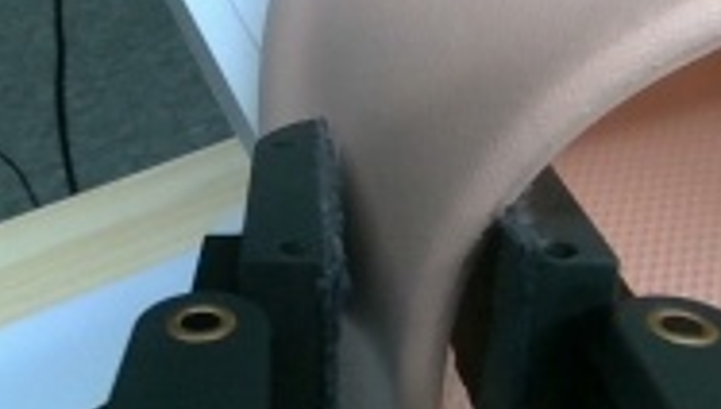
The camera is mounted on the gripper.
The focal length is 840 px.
Operator: Camera distance of pixel (86, 48) in millimetres? Answer in JSON.
Robot: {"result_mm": 1265}
Operator: In this photo, does pixel (133, 156) lie less than 700 millimetres from the point the shot was taken from? Answer in JSON.
Robot: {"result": false}
Operator: Depth reading at pixel (287, 314) in millimetres? Answer in JSON.
Robot: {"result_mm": 77}
Operator: what is distance of pixel (1, 59) to the camera
In millimetres, please. Answer in JSON.
Robot: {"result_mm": 1244}
Operator: Who's closer to the camera, pixel (510, 376) or pixel (175, 32)? Answer in JSON.
Robot: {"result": "pixel (510, 376)"}
Operator: Checking: how far is pixel (256, 40) from my camera right now in millimetres? Answer in JSON.
Robot: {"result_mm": 170}
Operator: How far is pixel (510, 376) from pixel (256, 40) in millimetres? Answer in JSON.
Robot: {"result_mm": 109}
Operator: I need the actual distance from pixel (1, 59) to pixel (133, 156), not the on-screen one. In millimetres, please. Answer in JSON.
Robot: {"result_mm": 284}
